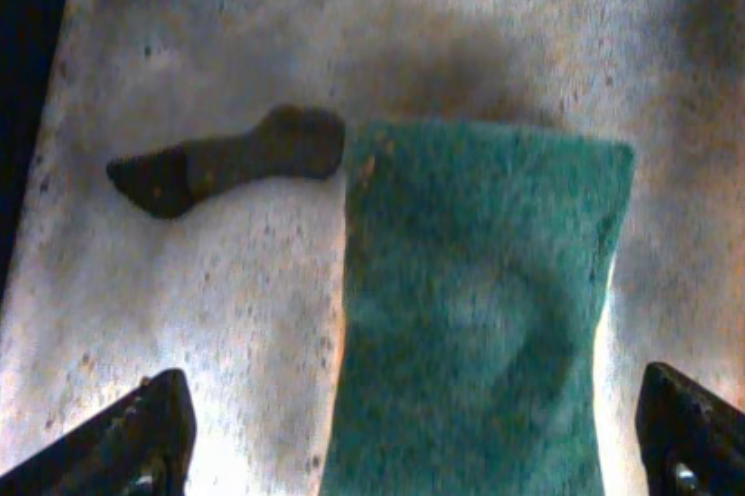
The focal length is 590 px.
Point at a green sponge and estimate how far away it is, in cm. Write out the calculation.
Location: (487, 201)
Edges: (345, 315), (594, 335)
Span in the image = √((594 − 345)² + (335 − 315)²) = 250 px
True span ≈ 4.7 cm
Depth = focal length × true span ÷ span in the image = 590 × 4.7 ÷ 250 = 11.1 cm
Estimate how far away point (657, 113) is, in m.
0.137
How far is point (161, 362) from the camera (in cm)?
13.7
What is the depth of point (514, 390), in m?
0.107
